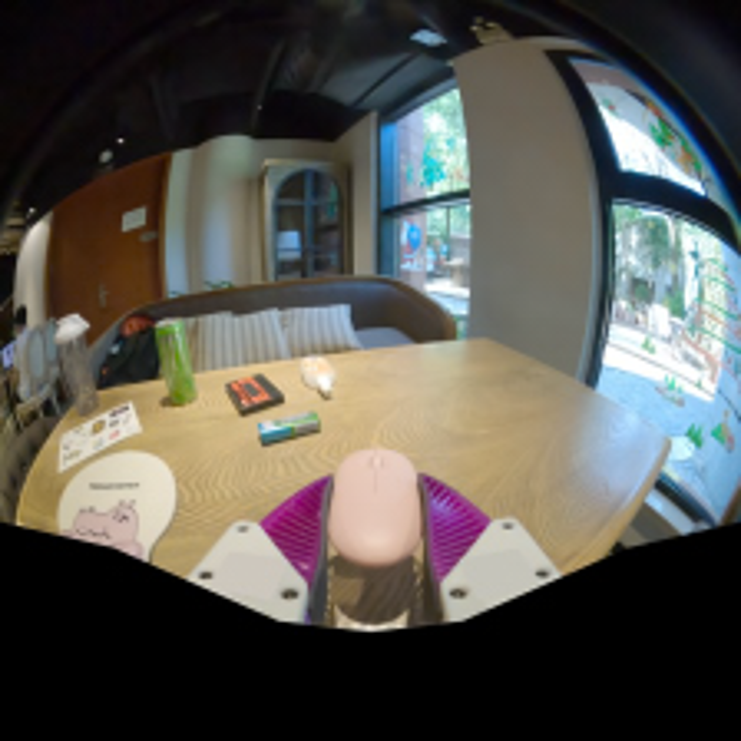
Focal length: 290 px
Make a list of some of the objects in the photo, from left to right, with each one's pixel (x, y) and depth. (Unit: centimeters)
- green bottle: [170, 335]; 39.7 cm
- striped cushion: [219, 342]; 114.2 cm
- blue green box: [292, 428]; 36.3 cm
- glass door cabinet: [305, 216]; 231.5 cm
- striped cushion: [309, 332]; 127.8 cm
- brown leather sofa: [372, 302]; 154.1 cm

